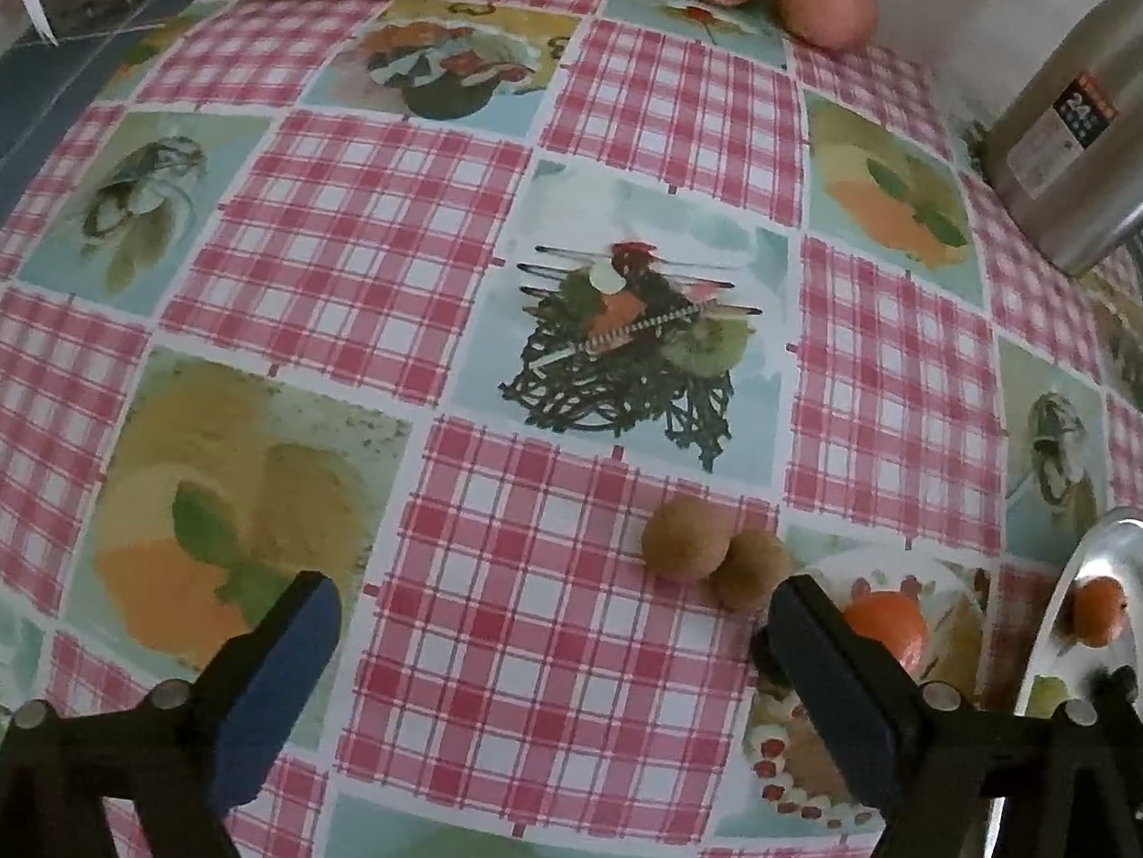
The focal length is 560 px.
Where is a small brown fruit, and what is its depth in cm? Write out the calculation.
Location: (684, 538)
Edges: (644, 528), (728, 549)
Span in pixels = sqrt((728 - 644)**2 + (549 - 528)**2) = 87 px
True span ~ 2.6 cm
Depth = focal length * true span / span in pixels = 560 * 2.6 / 87 = 16.7 cm
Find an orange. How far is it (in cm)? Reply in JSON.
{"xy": [888, 617], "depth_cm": 14.5}
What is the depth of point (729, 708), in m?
0.160
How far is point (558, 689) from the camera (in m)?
0.158
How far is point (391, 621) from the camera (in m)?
0.160
